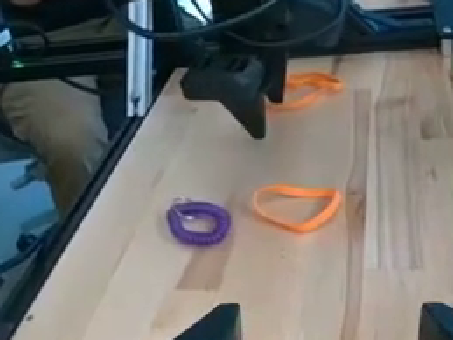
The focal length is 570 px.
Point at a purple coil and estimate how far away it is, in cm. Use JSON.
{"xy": [184, 211], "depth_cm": 43.8}
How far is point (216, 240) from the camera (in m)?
0.41
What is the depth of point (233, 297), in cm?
37.0
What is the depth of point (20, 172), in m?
2.15
